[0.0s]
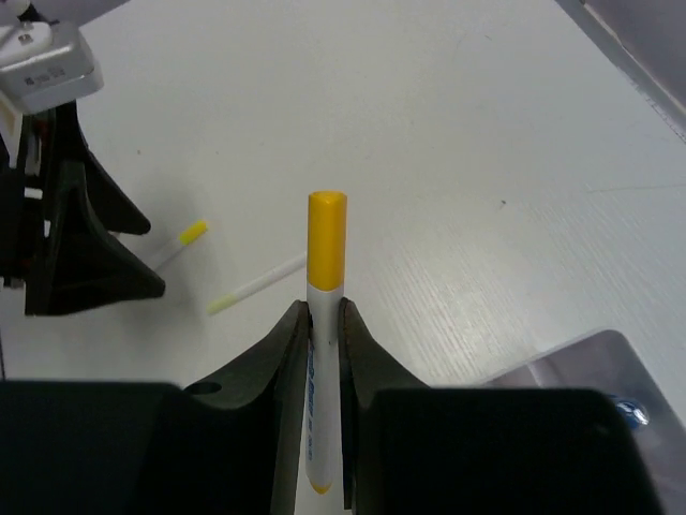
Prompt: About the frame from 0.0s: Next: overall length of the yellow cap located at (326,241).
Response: 3.3 centimetres.

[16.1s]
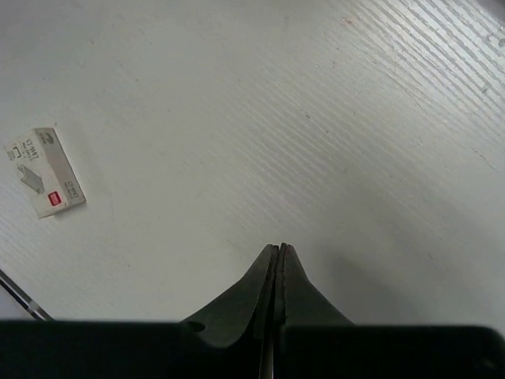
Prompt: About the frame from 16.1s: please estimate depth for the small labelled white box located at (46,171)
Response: 25.8 centimetres.

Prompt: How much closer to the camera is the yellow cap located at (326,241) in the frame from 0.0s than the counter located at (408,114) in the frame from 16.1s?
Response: 7.3 centimetres.

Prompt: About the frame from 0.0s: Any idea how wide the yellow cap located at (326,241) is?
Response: 1.2 centimetres.

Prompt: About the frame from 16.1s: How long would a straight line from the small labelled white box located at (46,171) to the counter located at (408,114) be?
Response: 23.1 centimetres.

